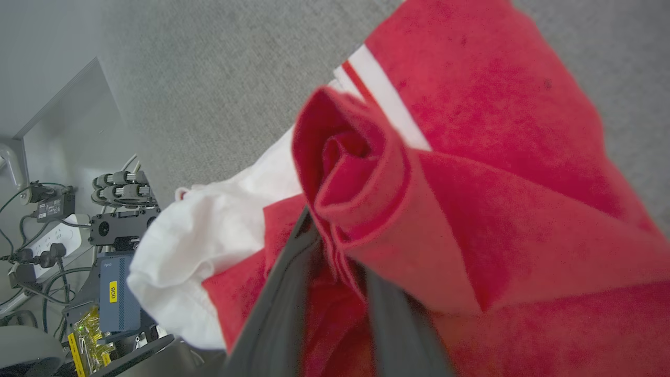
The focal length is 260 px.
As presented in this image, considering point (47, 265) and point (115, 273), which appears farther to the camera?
point (47, 265)

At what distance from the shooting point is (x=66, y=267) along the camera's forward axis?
555 millimetres

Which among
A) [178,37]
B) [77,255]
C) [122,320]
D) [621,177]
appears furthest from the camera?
[77,255]

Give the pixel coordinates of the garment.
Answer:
(497, 157)

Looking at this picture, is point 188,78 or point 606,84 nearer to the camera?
point 606,84

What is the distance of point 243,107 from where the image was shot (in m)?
0.14

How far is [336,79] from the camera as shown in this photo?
121mm

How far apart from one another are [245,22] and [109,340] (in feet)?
1.57

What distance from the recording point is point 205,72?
14.4cm

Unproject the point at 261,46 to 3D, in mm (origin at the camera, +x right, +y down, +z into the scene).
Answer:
(-37, -73, 134)

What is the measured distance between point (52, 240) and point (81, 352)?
1.196 feet

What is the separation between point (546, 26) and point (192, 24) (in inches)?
7.10

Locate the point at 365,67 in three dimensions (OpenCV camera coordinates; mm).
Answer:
(14, -54, 117)

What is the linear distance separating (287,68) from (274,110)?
0.02 m

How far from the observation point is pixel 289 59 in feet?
0.42

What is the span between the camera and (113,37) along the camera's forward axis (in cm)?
17.8

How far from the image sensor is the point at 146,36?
163 millimetres

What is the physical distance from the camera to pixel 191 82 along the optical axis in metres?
0.15
